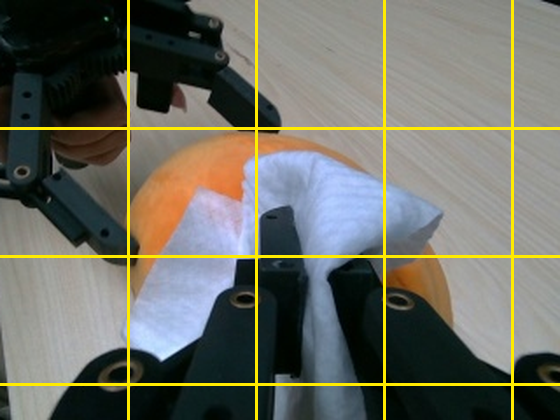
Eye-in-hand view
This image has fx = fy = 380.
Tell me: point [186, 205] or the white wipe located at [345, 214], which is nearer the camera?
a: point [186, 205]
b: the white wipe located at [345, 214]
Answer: b
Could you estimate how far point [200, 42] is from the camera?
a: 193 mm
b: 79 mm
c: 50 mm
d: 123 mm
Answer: a
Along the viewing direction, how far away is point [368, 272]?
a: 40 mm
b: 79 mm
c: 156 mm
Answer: b
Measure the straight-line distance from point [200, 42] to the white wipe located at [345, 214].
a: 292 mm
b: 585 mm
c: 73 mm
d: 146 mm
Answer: d
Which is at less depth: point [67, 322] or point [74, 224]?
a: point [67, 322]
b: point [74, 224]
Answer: b
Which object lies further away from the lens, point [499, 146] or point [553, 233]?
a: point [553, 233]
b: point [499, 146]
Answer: b
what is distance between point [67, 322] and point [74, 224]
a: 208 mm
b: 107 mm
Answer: b
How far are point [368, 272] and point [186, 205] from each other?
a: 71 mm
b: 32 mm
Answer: a
